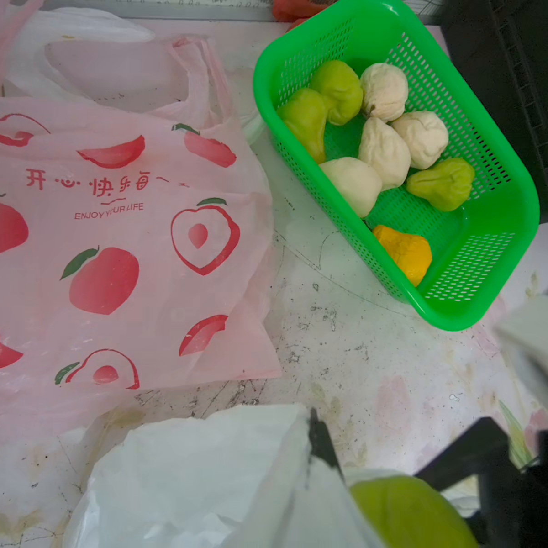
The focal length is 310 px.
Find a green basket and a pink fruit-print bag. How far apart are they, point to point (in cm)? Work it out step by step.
Green basket: at (479, 238), depth ≈ 46.6 cm
Pink fruit-print bag: at (75, 234), depth ≈ 26.5 cm
Gap in the image plane ≈ 45.9 cm
Depth gap = 46.6 − 26.5 = 20.1 cm
Straight-line distance = √(gap in the image plane² + depth gap²) = √(45.9² + 20.1²) = 50.1 cm
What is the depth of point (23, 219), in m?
0.252
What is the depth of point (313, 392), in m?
0.385
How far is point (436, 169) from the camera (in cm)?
44.6
